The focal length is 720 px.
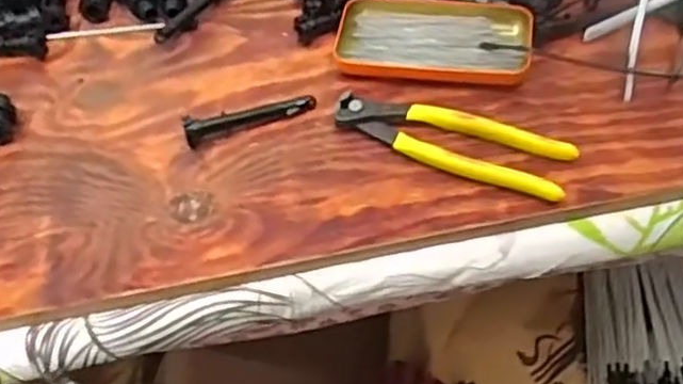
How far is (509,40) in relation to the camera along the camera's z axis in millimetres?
547

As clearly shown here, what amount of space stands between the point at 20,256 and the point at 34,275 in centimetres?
2.0

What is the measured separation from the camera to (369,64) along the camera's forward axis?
0.542 metres

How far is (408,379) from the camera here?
0.690 m

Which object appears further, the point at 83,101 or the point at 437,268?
the point at 83,101

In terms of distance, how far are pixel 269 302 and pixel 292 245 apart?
39mm

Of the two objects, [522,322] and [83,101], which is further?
[522,322]

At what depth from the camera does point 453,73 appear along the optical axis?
53.6 centimetres

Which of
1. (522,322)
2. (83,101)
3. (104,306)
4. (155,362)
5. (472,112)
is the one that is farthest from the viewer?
(155,362)

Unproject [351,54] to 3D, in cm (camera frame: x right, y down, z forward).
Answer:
(0.8, -10.4, 54.8)

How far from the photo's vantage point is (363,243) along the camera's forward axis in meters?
0.455

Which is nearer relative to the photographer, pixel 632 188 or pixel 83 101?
pixel 632 188

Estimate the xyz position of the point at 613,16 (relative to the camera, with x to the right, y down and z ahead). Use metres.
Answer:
(0.207, -0.133, 0.539)

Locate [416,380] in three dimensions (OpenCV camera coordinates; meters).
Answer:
(0.073, 0.183, 0.690)

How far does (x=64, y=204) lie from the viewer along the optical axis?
19.38 inches

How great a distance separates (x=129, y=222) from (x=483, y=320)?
40.1 cm

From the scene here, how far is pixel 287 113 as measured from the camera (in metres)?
0.521

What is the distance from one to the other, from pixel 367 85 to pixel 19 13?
287mm

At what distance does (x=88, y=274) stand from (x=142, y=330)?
1.89 inches

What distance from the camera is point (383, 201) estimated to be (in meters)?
0.472

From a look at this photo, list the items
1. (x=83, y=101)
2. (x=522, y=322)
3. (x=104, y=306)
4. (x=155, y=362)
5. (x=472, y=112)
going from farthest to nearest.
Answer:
(x=155, y=362) → (x=522, y=322) → (x=83, y=101) → (x=472, y=112) → (x=104, y=306)

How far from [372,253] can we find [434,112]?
4.45 inches

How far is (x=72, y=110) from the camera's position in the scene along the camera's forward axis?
547mm
